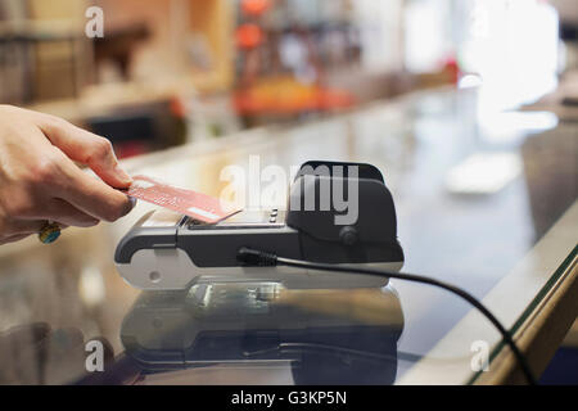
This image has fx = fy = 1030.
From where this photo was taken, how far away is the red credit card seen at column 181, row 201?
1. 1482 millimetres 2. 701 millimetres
2
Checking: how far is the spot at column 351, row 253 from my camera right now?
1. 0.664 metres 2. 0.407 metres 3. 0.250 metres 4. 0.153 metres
1
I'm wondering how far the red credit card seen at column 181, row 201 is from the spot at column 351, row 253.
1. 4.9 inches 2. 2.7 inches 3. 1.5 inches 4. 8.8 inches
1
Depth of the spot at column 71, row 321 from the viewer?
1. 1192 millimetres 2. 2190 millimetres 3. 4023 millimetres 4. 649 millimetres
4
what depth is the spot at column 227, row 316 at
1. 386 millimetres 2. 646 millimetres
2
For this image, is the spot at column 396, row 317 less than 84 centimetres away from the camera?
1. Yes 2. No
1
